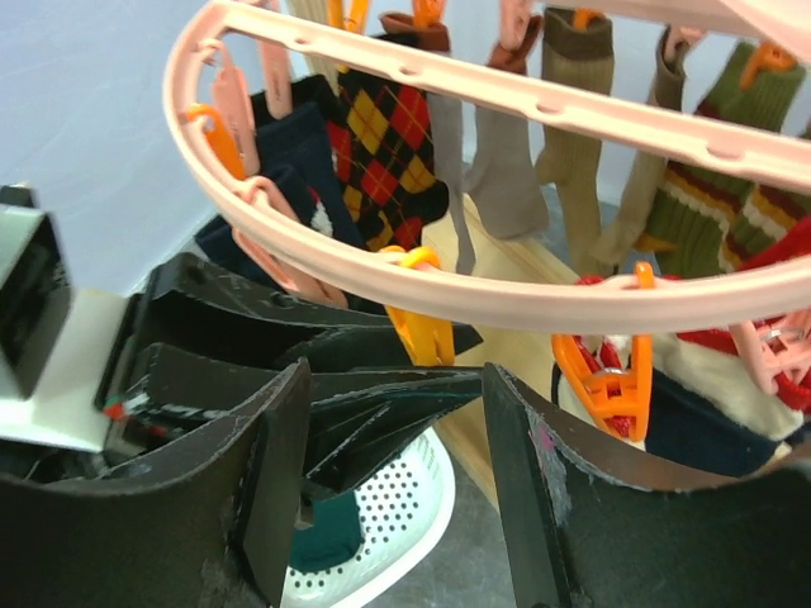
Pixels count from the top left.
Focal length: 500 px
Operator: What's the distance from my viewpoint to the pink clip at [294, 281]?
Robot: 213 mm
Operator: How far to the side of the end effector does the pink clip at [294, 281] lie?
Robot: 44 mm to the left
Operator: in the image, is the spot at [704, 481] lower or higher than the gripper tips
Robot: lower
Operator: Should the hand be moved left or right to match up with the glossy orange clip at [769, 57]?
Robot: right
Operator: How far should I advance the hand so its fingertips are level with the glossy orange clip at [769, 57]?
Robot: 246 mm
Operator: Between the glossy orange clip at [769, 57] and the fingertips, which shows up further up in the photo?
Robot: the glossy orange clip at [769, 57]
